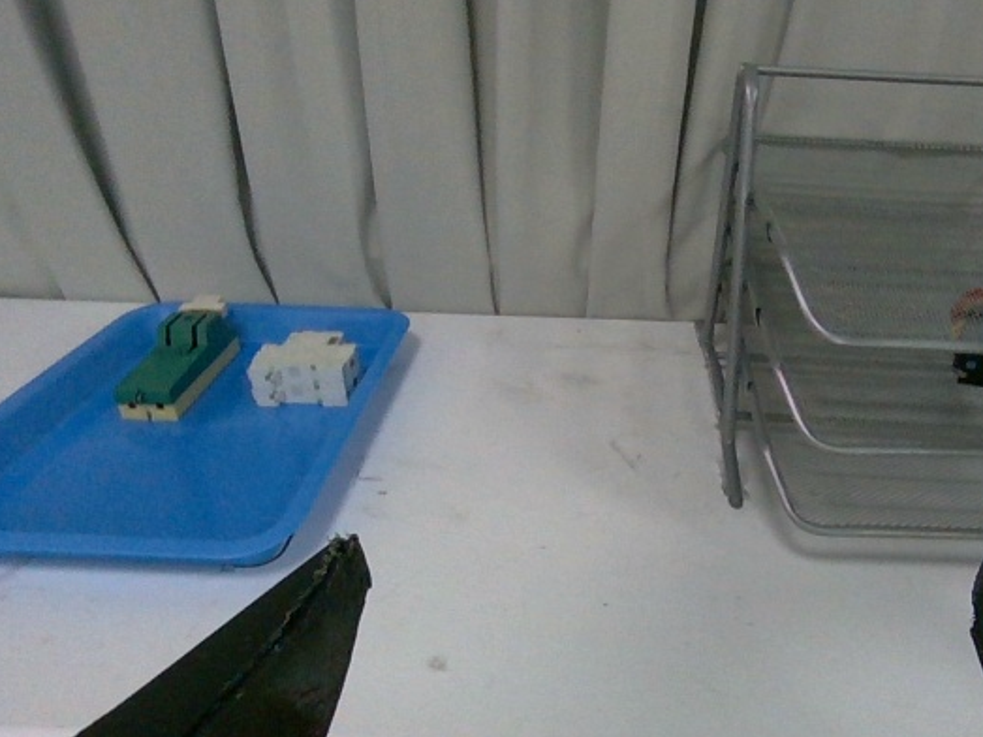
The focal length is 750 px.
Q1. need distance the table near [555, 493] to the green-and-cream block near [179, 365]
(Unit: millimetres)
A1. 338 mm

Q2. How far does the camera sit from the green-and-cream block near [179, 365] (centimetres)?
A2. 61.2 cm

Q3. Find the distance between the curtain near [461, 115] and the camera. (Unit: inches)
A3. 24.8 in

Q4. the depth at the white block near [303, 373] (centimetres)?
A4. 60.5 cm

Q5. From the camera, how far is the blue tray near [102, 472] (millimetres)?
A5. 532 mm

